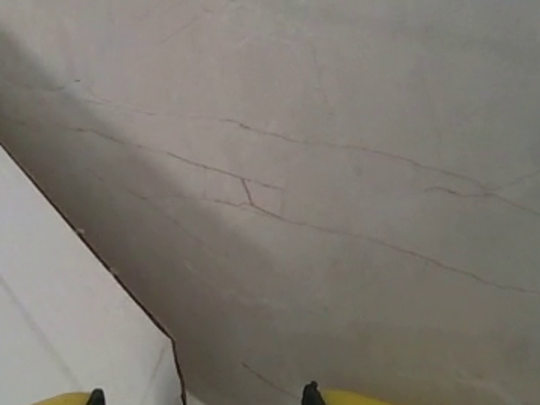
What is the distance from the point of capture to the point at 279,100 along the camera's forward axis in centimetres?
10.5

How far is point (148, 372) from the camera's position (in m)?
0.12

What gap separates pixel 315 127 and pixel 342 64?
11 millimetres

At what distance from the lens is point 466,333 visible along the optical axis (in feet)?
0.29

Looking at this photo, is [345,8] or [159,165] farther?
[159,165]

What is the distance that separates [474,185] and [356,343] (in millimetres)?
30

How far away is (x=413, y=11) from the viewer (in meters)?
0.09

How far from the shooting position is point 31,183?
13.9 cm

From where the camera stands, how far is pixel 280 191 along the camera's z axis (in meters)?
0.10

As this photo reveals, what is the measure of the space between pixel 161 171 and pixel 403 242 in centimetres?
5.1

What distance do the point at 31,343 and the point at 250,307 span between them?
2.59 inches

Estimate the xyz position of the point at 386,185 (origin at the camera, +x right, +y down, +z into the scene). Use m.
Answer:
(0.018, -0.003, 0.094)

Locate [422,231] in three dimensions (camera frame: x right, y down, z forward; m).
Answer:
(0.022, 0.004, 0.091)

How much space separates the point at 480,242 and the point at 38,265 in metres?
0.10

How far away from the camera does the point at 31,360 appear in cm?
14.0

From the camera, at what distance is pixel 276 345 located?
0.10 metres

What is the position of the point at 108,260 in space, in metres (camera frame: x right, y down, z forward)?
(-0.035, 0.013, 0.127)

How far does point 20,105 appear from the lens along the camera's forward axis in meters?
0.14

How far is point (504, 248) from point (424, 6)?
37 millimetres

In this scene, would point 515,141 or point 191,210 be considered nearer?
point 515,141

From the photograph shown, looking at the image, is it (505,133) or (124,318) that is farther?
(124,318)
